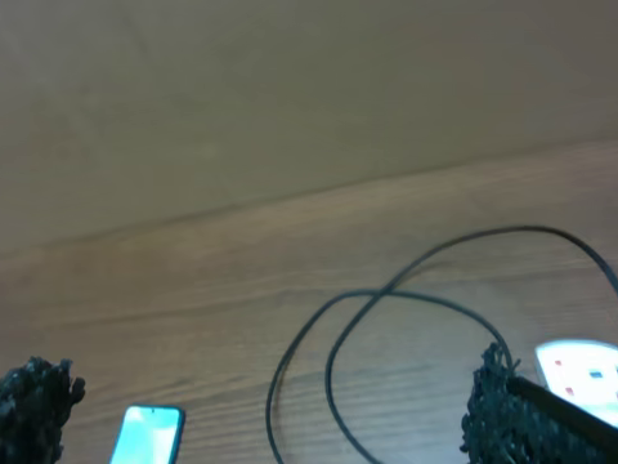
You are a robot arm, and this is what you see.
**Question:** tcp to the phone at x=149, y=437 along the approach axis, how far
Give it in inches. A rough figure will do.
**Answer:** Close to 9 inches.

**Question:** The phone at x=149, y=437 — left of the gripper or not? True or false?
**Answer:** True.

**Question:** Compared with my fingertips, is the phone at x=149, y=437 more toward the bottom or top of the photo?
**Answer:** The phone at x=149, y=437 is closer to the bottom edge than the fingertips.

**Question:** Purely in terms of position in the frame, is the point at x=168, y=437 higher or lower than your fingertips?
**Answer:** In the frame, the point at x=168, y=437 appears lower than the fingertips.

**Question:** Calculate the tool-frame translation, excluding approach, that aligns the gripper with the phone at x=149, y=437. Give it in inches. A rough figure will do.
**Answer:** Shift 5 inches left and 12 inches down.

